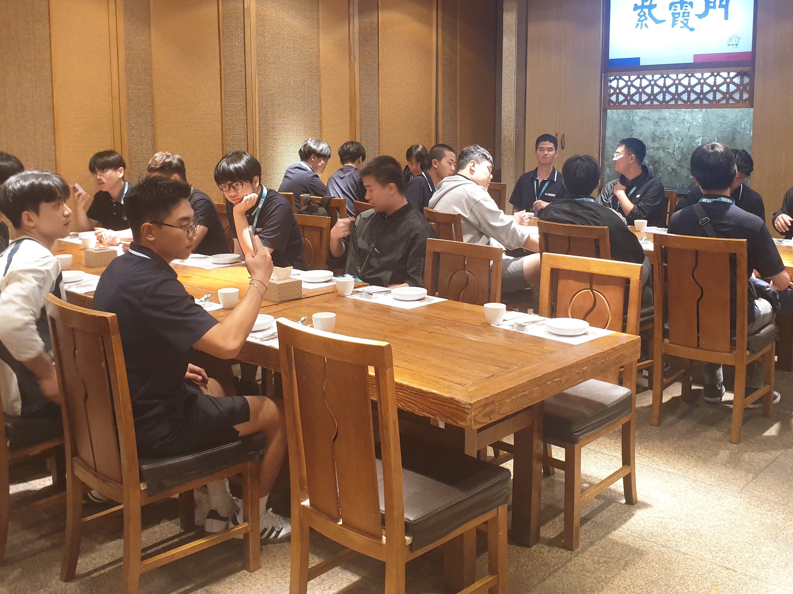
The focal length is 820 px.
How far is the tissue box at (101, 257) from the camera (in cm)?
441.3
